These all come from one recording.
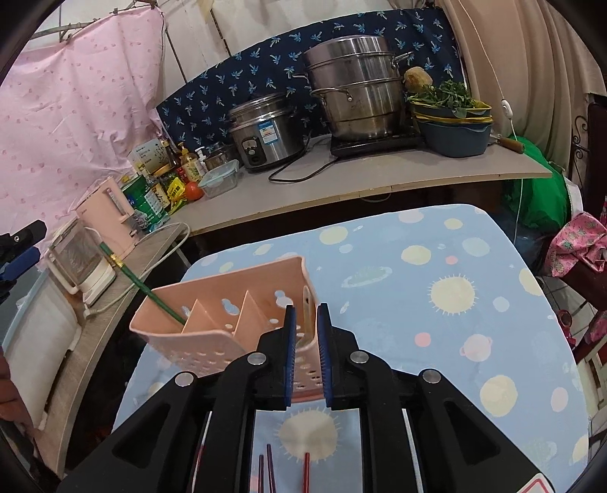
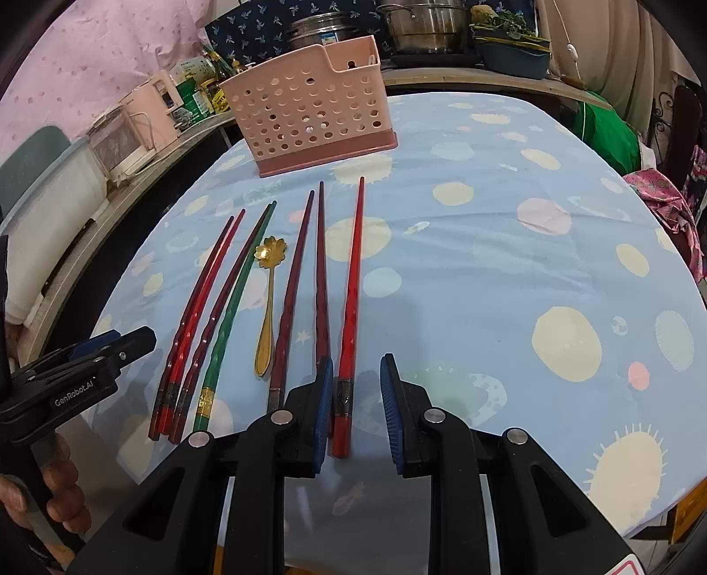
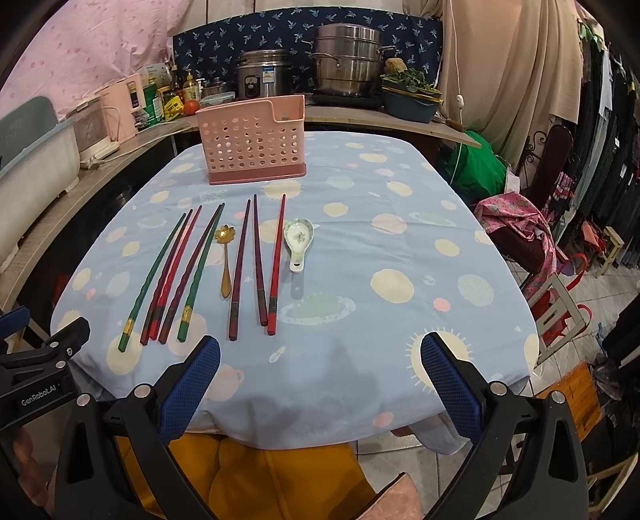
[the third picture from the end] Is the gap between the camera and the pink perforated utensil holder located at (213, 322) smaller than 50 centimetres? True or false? true
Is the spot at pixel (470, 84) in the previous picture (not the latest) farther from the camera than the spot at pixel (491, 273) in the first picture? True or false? true
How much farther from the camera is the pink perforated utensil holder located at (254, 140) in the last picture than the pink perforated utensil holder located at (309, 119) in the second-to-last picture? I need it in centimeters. 10.3
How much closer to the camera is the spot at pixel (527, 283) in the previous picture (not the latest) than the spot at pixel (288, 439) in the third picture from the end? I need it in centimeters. 4.6
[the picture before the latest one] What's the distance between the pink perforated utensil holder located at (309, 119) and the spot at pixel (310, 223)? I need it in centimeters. 13.9
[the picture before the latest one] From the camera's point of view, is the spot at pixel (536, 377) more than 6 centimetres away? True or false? true
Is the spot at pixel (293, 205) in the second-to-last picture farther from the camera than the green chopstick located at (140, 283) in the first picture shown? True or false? true
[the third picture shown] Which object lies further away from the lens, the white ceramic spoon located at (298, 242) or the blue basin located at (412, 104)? blue basin
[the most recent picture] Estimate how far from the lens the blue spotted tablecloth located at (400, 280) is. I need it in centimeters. 25.9
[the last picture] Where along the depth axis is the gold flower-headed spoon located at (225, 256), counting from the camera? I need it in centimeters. 28.4
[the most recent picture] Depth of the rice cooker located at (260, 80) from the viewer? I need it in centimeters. 78.0
